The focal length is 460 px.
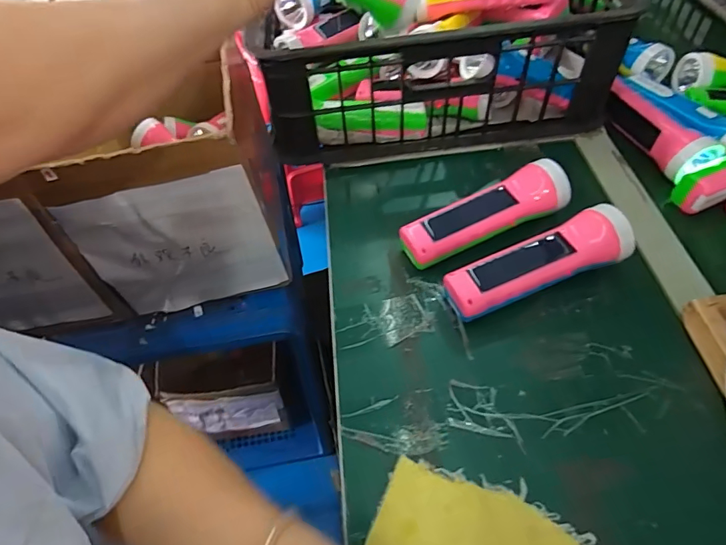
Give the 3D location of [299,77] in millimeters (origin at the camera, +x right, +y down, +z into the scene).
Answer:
(-63, -193, 456)

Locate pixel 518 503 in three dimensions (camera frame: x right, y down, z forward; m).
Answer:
(0.106, 0.157, 0.314)

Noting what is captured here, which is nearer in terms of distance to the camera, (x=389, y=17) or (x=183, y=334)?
(x=389, y=17)

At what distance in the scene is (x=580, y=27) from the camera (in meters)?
0.442

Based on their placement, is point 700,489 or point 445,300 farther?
point 445,300

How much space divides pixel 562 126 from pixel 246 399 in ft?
2.359

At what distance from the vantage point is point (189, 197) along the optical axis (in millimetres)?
498

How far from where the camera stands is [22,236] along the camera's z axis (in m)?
0.499

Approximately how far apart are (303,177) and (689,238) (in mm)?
1039

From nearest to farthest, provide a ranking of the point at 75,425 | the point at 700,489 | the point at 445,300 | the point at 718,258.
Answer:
1. the point at 75,425
2. the point at 700,489
3. the point at 445,300
4. the point at 718,258

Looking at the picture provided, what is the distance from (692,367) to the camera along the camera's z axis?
0.365m

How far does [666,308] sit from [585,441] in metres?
0.149

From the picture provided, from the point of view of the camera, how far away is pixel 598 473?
32.5cm

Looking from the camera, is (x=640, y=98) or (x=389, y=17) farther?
(x=640, y=98)

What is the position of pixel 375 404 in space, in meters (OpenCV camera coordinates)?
(0.010, 0.104, 0.365)

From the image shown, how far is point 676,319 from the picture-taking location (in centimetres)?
39.1

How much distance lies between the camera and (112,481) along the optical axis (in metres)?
0.267

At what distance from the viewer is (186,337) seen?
631 millimetres

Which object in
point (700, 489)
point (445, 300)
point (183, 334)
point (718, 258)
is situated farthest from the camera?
point (183, 334)

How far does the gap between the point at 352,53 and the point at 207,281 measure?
355 mm

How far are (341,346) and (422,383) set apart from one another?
75mm

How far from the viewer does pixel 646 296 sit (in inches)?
15.94

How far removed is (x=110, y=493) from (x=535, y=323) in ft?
1.101
